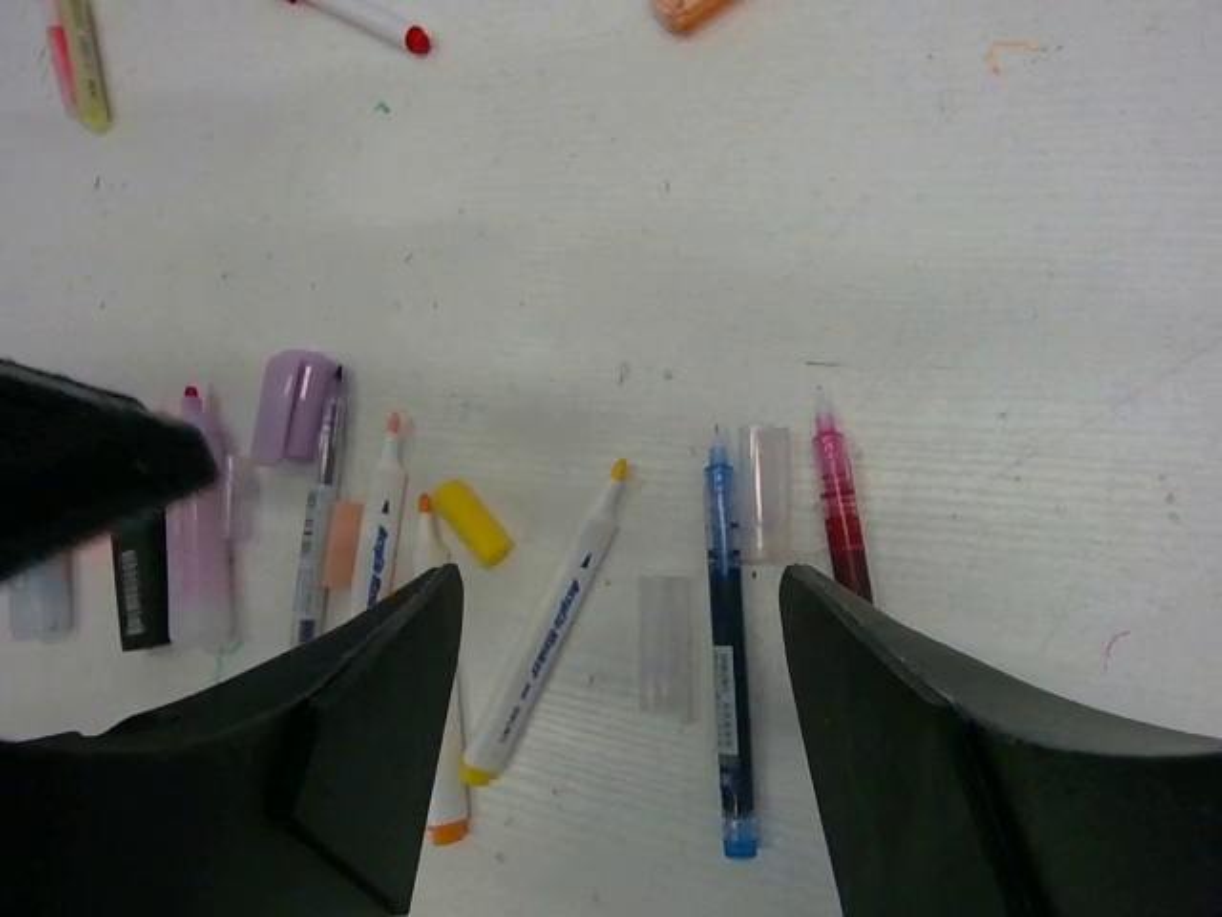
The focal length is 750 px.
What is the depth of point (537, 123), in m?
0.273
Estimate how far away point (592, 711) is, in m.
0.231
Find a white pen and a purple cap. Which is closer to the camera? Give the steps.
White pen: pixel (485, 759), depth ≈ 23.5 cm
Purple cap: pixel (294, 381), depth ≈ 27.0 cm
Comparison: 23.5 < 27.0
Closer: white pen
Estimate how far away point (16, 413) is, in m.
0.117
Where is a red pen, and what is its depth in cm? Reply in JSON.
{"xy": [846, 545], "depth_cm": 20.8}
